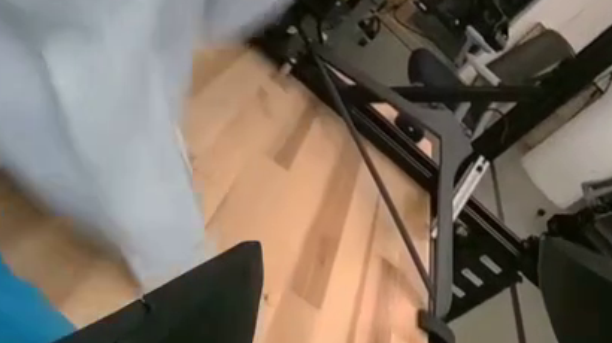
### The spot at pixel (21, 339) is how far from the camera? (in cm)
That's 25.3 cm.

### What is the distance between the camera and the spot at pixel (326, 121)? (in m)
0.711 m.

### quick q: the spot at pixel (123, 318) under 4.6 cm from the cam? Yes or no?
no

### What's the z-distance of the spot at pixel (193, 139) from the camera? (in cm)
That's 50.3 cm.

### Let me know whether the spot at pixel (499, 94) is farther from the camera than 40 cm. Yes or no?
yes

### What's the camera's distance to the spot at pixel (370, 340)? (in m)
It's 0.473 m away.

